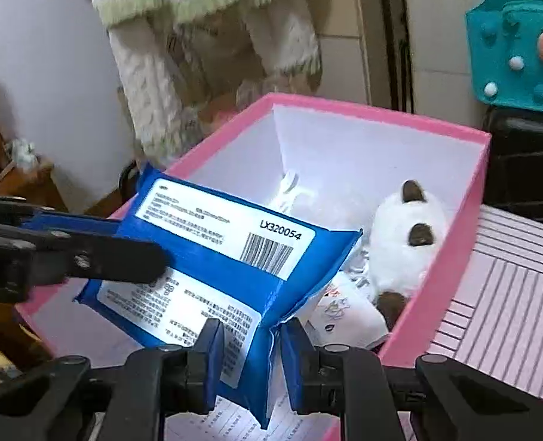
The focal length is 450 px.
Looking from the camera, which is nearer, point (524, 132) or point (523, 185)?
point (524, 132)

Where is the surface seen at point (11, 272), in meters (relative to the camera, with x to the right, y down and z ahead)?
(-0.075, 0.015, 0.113)

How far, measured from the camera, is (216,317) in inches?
6.12

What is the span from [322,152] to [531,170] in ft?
1.90

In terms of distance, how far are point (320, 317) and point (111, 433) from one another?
241 mm

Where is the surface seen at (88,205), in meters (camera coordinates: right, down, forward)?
(-0.645, -0.056, 1.484)

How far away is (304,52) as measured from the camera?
1157 mm

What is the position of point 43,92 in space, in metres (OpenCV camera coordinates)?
(-0.707, -0.404, 1.225)

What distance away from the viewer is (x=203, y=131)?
1113 mm

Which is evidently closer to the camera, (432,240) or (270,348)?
(270,348)

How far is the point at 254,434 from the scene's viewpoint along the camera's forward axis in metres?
0.25

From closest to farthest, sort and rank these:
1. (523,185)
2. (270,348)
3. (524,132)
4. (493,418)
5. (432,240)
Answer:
(493,418) < (270,348) < (432,240) < (524,132) < (523,185)

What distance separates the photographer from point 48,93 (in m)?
1.24

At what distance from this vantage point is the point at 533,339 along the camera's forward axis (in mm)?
272

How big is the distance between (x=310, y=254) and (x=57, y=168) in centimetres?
140.1

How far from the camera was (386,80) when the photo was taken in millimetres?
1229

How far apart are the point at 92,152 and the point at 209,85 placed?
471mm

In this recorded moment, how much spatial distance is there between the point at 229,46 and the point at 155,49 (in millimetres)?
451

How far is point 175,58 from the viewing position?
1.37m

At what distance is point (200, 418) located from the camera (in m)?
0.26

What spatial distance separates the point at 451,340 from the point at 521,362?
0.181 ft

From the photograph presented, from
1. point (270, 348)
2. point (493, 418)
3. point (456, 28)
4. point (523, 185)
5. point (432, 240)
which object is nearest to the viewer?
point (493, 418)

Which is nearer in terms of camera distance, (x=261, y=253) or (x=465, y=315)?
(x=261, y=253)
